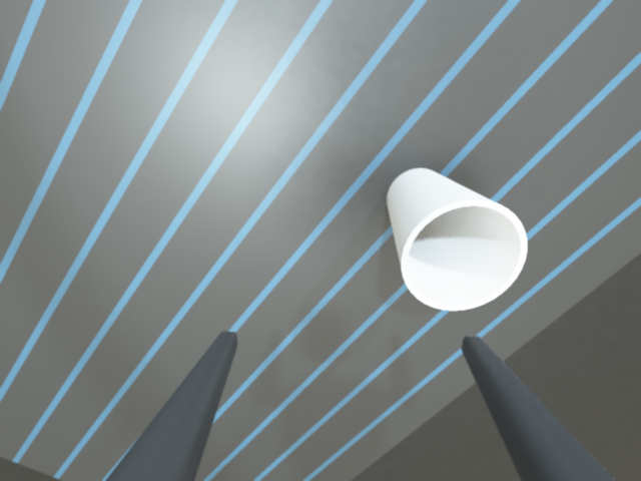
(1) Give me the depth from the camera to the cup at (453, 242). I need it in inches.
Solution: 10.6
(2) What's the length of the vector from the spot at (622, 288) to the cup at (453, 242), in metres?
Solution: 1.454
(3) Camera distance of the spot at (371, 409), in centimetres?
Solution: 40.3
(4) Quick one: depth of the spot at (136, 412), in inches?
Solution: 15.7
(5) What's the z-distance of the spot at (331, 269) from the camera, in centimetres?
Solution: 32.8
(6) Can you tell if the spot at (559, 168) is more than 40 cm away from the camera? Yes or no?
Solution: no
